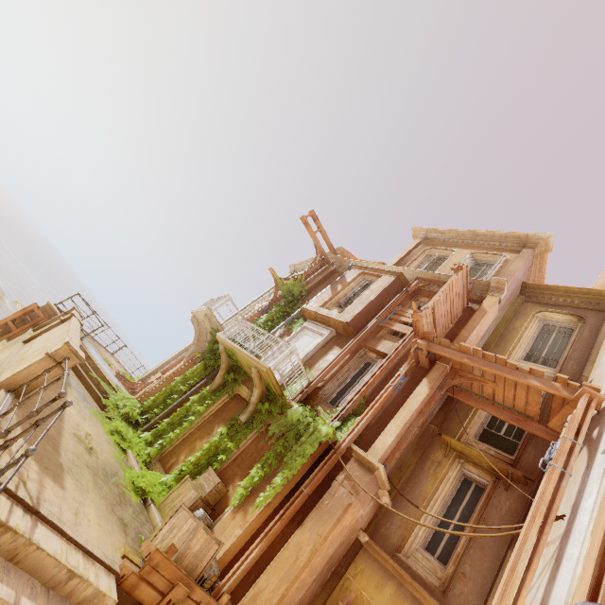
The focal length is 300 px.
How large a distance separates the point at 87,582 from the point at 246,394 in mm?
7275

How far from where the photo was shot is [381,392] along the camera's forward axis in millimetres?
9273

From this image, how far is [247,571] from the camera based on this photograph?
676cm

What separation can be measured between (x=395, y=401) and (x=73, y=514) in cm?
789

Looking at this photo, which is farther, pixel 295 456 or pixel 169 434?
pixel 169 434

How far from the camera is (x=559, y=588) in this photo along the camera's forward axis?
4.50 metres

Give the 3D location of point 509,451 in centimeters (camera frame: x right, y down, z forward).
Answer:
(619, 445, 903)

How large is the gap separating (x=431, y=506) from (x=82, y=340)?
14.0 m

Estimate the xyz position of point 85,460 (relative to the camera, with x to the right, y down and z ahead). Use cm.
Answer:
(-457, 334, 638)

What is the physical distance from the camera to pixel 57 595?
3.76m

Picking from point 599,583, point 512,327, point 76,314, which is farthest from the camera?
point 512,327

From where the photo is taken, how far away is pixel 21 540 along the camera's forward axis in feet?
11.6

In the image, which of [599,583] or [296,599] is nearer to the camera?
[599,583]

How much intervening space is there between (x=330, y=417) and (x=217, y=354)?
19.6 ft

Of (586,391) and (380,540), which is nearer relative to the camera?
(586,391)

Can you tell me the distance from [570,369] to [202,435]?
1254 cm

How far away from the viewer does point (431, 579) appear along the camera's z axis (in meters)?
7.14

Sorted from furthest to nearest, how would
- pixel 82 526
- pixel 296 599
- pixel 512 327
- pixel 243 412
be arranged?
pixel 512 327
pixel 243 412
pixel 296 599
pixel 82 526

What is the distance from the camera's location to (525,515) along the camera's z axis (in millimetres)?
7129

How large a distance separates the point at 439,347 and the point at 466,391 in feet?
6.29

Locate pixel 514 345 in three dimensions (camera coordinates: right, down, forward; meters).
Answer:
(8.14, 1.65, 11.60)

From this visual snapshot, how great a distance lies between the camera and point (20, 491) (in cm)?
393

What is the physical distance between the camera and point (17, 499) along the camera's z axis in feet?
12.6
